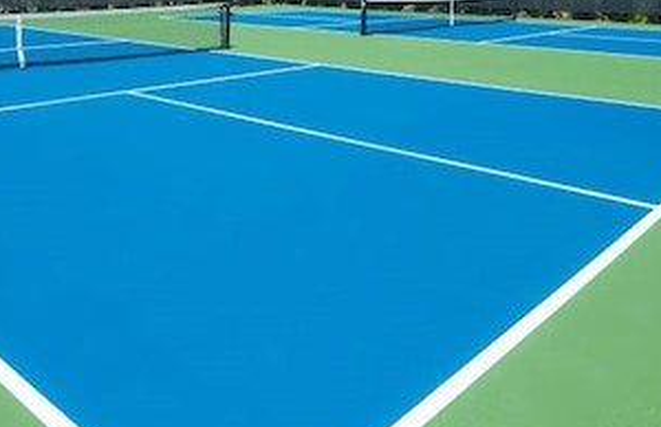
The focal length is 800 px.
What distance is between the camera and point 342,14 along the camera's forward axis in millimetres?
28238

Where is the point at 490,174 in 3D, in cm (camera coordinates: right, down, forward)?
(141, -36, 726)

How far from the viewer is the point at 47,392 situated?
11.4ft

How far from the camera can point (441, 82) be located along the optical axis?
12.7m

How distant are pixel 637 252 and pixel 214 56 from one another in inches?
450

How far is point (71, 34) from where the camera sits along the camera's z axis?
2060 cm

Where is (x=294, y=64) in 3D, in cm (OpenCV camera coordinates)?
(-69, -275, 1448)

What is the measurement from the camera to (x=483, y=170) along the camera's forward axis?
24.3ft

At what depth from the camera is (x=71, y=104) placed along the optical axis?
33.5ft

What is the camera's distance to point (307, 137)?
27.9 feet

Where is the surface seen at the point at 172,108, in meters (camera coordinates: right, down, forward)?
(-2.04, -1.36, 10.07)

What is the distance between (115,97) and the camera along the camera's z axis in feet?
35.5

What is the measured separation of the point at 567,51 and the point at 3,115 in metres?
12.3

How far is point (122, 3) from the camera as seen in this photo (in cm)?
2952

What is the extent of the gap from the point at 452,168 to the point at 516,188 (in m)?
0.72

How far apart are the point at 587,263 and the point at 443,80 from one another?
26.4 ft
